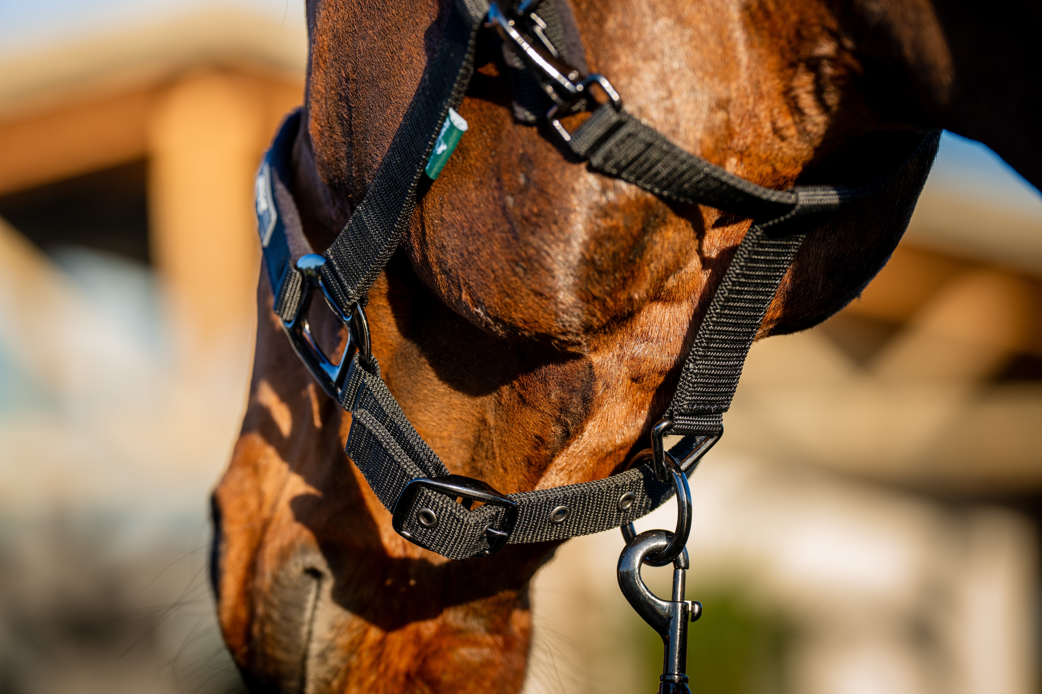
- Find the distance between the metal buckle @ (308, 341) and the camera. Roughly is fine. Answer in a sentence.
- Its depth is about 42 centimeters.
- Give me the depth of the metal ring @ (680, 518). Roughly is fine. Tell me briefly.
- Close to 36 centimeters.
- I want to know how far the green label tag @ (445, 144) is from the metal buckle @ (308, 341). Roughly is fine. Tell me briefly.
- Approximately 12 centimeters.
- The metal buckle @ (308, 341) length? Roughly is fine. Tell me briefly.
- 6 centimeters, roughly.
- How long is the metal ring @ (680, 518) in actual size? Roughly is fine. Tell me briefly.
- close to 4 centimeters
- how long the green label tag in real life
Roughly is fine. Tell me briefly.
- Estimated 2 centimeters.
